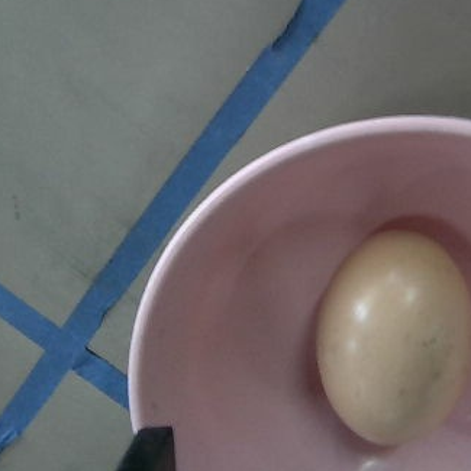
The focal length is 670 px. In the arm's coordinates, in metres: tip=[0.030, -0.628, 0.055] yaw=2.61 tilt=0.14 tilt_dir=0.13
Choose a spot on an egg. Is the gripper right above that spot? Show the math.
Egg: pixel (394, 328)
Spot straight below the gripper: (374, 391)
Gap right in the picture: about 0.006 m
Gap up in the picture: about 0.017 m
Picture right, in the arm's axes = (cos(yaw), sin(yaw)) = (cos(2.61), sin(2.61)) = (-0.862, 0.507)
Picture up, in the arm's axes = (-sin(yaw), cos(yaw)) = (-0.507, -0.862)
Move = gap right * picture right + gap up * picture up = 0.006 * (-0.862, 0.507) + 0.017 * (-0.507, -0.862) = (-0.014, -0.012) m
Target = tip + move = (0.030, -0.628) + (-0.014, -0.012) = (0.016, -0.640) m
Length of the move = sqrt((-0.014)^2 + (-0.012)^2) = 0.018 m
Lined up (within 0.02 m)? 0.018 < 0.02, so yes
